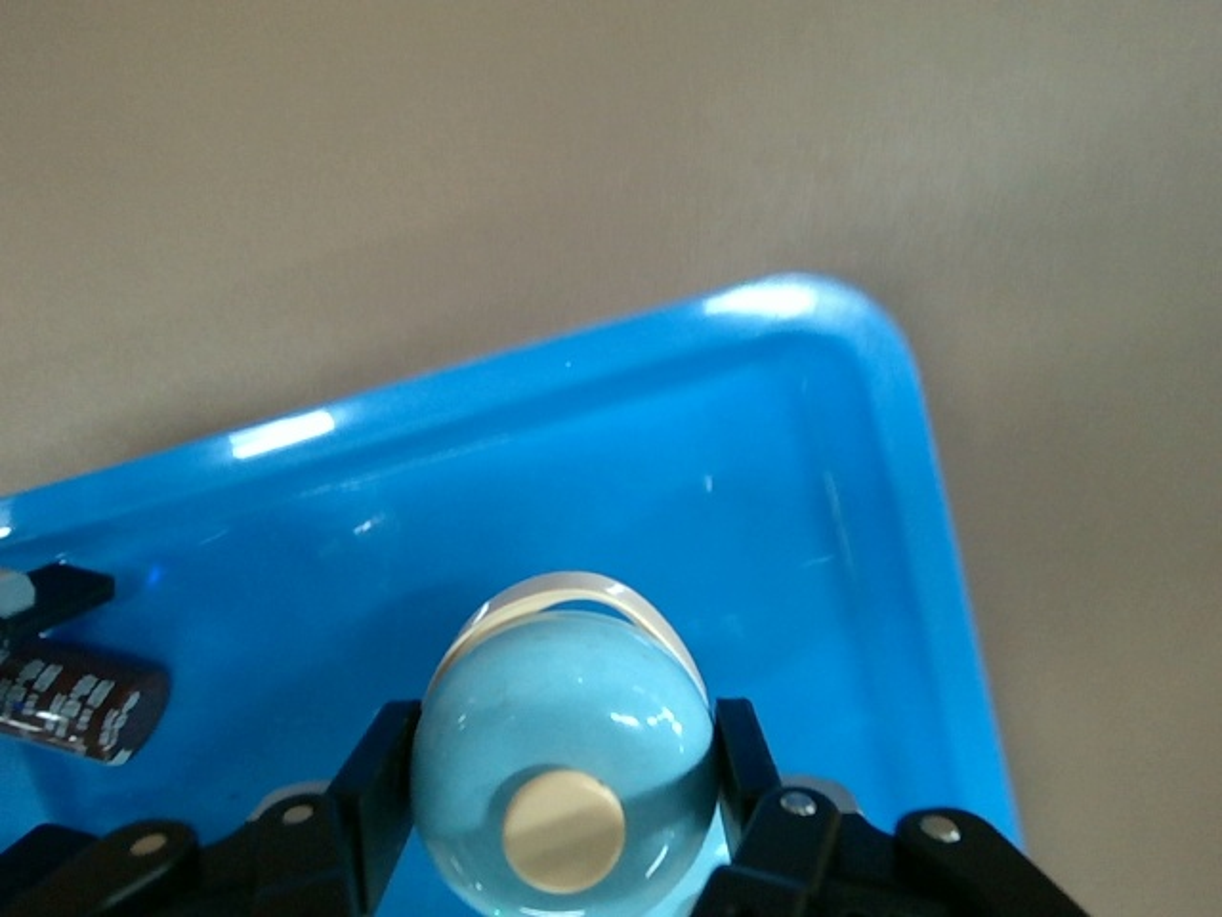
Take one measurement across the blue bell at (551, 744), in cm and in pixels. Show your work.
Real size ≈ 5.4 cm
Edge pixels: (413, 744), (715, 744)
Size in pixels = 715 - 413 = 302 px
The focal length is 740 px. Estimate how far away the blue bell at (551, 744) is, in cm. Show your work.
Depth = focal length * real size / size in pixels = 740 * 5.4 / 302 = 13.2 cm
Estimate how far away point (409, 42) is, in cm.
22.4
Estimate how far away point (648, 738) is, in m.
0.125
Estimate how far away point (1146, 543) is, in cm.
24.3
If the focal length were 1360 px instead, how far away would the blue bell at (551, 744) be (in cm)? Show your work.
Depth = focal length * real size / size in pixels = 1360 * 5.4 / 302 = 24.3 cm
